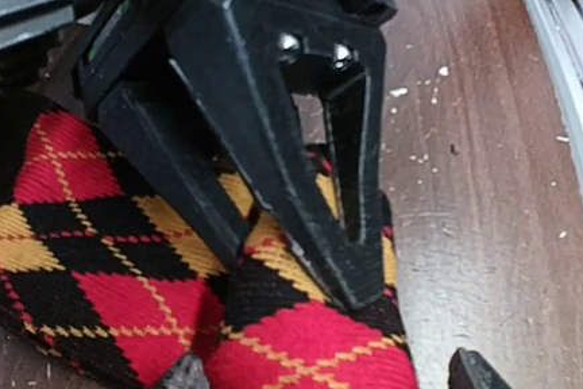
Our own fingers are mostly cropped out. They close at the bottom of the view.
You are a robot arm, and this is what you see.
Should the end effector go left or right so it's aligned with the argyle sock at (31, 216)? left
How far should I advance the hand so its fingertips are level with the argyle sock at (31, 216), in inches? around 1.4 in
